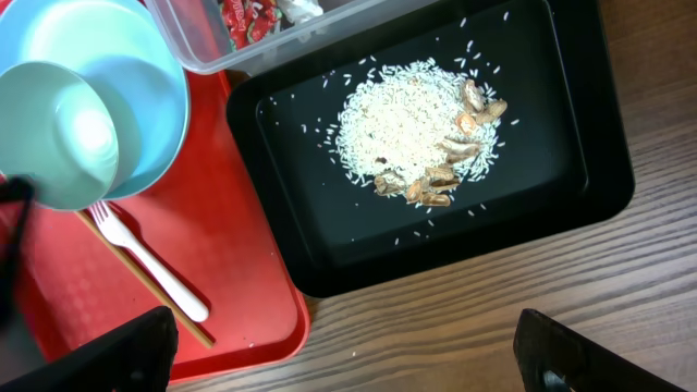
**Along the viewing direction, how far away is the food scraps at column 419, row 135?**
28.9 centimeters, roughly.

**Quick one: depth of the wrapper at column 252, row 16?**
Approximately 25.5 centimeters.

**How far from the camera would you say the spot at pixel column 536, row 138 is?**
Around 28.4 centimeters.

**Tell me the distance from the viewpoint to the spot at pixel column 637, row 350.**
Maybe 31.5 centimeters.

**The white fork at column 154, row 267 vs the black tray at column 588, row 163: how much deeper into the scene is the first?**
My estimate is 6.4 centimeters.

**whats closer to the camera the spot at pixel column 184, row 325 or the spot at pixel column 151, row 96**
The spot at pixel column 151, row 96.

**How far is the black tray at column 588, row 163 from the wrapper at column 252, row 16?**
Estimated: 28.4 centimeters.

